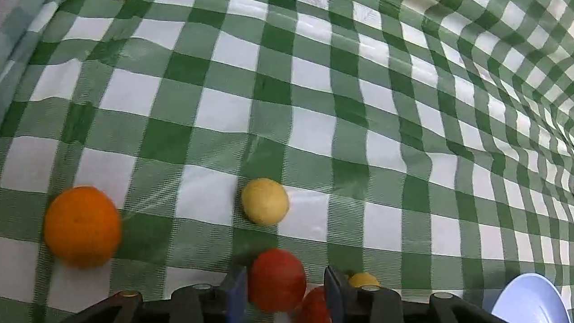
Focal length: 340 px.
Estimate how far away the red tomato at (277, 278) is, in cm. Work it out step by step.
Real size ≈ 3.0 cm
Endpoints: (277, 248), (277, 311)
Size in pixels = 311 − 248 = 63 px
Distance = focal length × real size ÷ size in pixels = 340 × 3.0 ÷ 63 = 16.2 cm
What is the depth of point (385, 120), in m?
0.257
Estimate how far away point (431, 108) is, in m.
0.292
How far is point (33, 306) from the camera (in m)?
0.121
